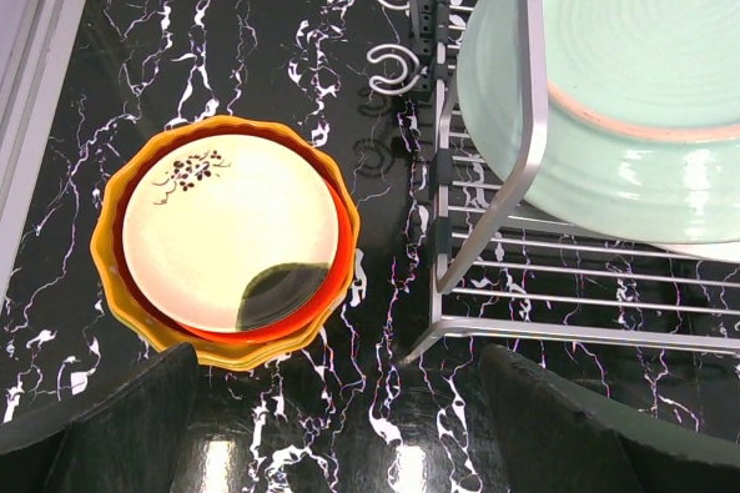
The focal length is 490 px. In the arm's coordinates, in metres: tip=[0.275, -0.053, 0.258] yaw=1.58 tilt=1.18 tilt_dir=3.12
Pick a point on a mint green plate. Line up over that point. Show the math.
Mint green plate: pixel (644, 165)
Going straight down, the gripper lands at: (321, 416)
Error right in the picture: about 0.112 m
Error up in the picture: about 0.075 m
Picture right, in the arm's axes = (cos(yaw), sin(yaw)) = (cos(1.58), sin(1.58)) = (-0.009, 1.000)
Picture up, in the arm's axes = (-sin(yaw), cos(yaw)) = (-1.000, -0.009)
Move = error right * picture right + error up * picture up = 0.112 * (-0.009, 1.000) + 0.075 * (-1.000, -0.009) = (-0.076, 0.111) m
New position = tip + move = (0.275, -0.053) + (-0.076, 0.111) = (0.199, 0.058) m
Length of the move = sqrt((-0.076)^2 + 0.111^2) = 0.135 m
Lined up already (within 0.02 m)? 0.135 >= 0.02, so no
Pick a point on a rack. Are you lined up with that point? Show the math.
Rack: pixel (517, 272)
Going straight down, the gripper lands at: (321, 416)
Error right in the picture: about 0.171 m
Error up in the picture: about 0.127 m
Picture right, in the arm's axes = (cos(yaw), sin(yaw)) = (cos(1.58), sin(1.58)) = (-0.009, 1.000)
Picture up, in the arm's axes = (-sin(yaw), cos(yaw)) = (-1.000, -0.009)
Move = error right * picture right + error up * picture up = 0.171 * (-0.009, 1.000) + 0.127 * (-1.000, -0.009) = (-0.129, 0.170) m
New position = tip + move = (0.275, -0.053) + (-0.129, 0.170) = (0.146, 0.117) m
Length of the move = sqrt((-0.129)^2 + 0.170^2) = 0.213 m
Lined up (within 0.02 m)? 0.213 >= 0.02, so no
